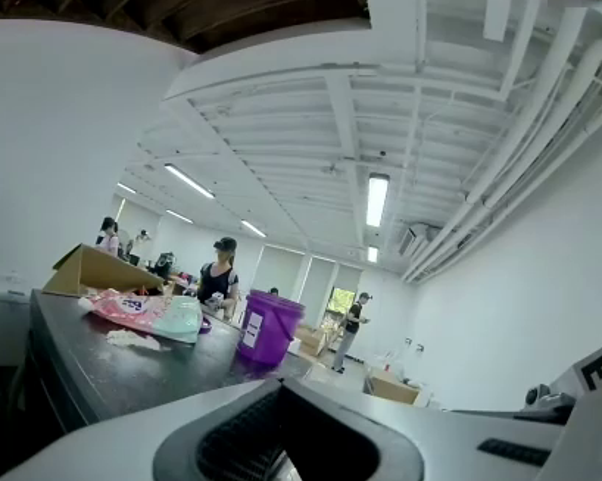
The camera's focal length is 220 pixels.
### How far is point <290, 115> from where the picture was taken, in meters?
2.058 m

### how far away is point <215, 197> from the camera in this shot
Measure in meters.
4.100 m

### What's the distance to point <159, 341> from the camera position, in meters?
0.368 m

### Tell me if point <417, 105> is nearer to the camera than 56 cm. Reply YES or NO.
NO

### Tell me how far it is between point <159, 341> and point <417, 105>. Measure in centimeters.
174.6 cm

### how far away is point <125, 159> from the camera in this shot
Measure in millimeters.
1199 mm

